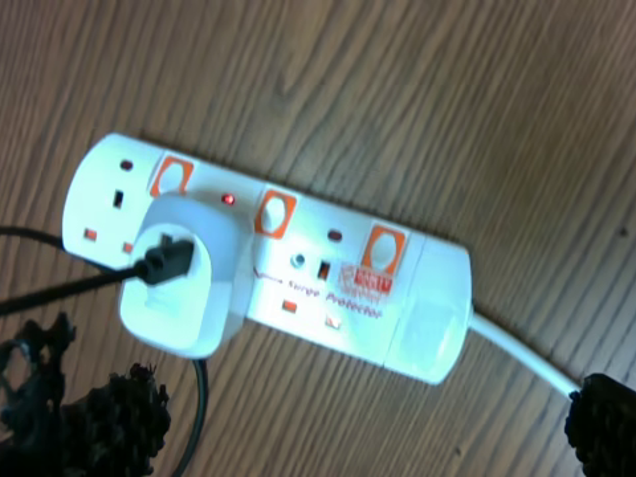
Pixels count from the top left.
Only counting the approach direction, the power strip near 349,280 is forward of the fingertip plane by 10.0 cm.
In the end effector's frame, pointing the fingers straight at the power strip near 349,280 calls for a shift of 1.3 cm to the left and 3.0 cm down.
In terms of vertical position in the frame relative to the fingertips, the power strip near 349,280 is further up.
